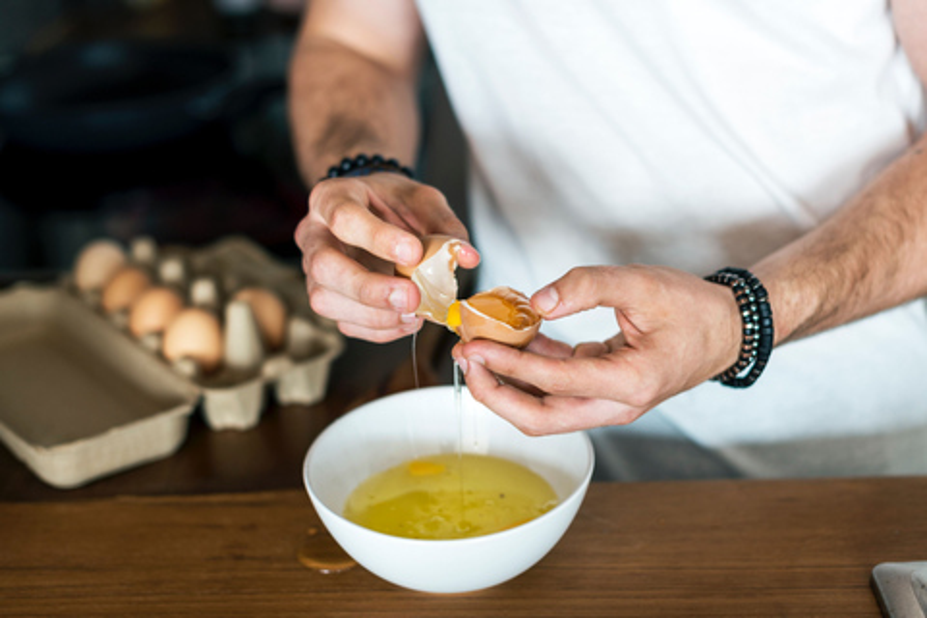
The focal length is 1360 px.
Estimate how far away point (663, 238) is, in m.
0.96
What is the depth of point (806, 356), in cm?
94.6
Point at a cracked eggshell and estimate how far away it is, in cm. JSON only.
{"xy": [435, 277], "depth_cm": 76.3}
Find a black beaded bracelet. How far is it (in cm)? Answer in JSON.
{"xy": [752, 327], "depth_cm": 74.4}
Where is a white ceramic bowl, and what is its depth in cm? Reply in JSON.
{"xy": [427, 437], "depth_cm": 79.4}
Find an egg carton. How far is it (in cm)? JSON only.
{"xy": [240, 327], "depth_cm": 94.3}
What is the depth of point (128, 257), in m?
1.07
